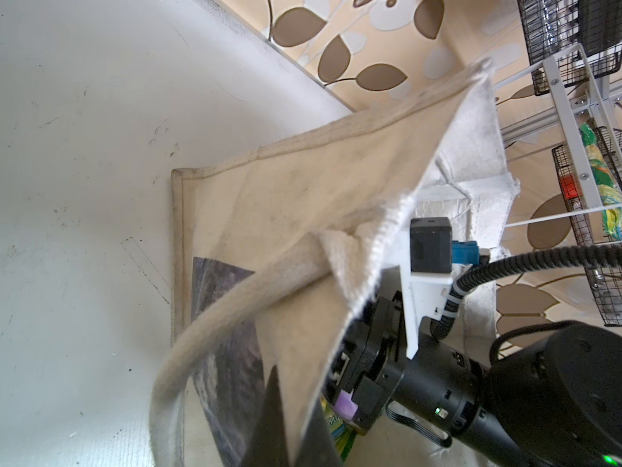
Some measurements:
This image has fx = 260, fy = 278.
What distance separates the spot at pixel (152, 257) from the spot at pixel (533, 432) in millimetres? ~329 mm
Tell me how far into the scene the spot at pixel (189, 145) sits, measured from the camera. Give it in millimetres. ~328 mm
i need the depth for the spot at pixel (533, 452)
Give it in millimetres. ~159 mm
From the camera, how far is the spot at pixel (533, 432) in millimetres? ~152 mm
depth from camera for the spot at pixel (103, 193)
Give it in millimetres. ~251 mm
